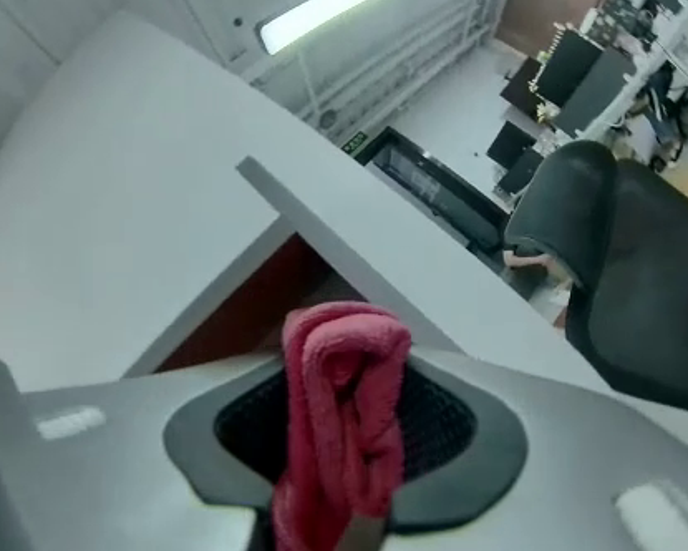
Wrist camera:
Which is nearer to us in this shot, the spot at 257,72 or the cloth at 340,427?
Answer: The cloth at 340,427 is closer.
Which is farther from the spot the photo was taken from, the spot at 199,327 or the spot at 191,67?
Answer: The more distant is the spot at 191,67.
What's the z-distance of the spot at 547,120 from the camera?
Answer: I'd estimate 1.650 m.
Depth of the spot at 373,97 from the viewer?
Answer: The depth is 2.736 m.
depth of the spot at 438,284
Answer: Depth: 0.224 m.
